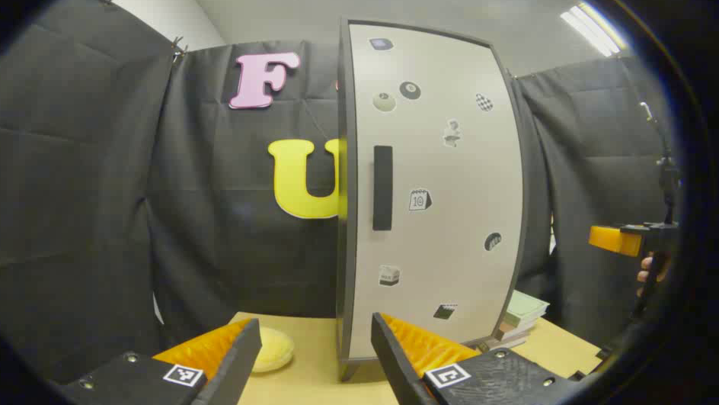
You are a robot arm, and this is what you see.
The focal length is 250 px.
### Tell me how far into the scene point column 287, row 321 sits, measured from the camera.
80.7 centimeters

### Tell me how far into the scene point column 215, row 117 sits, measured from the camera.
80.1 centimeters

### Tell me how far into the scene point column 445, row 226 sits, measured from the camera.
44.0 centimeters

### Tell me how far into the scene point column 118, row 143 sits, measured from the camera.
56.0 centimeters

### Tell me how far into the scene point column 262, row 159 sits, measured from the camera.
82.7 centimeters

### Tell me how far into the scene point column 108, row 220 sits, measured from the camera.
52.7 centimeters

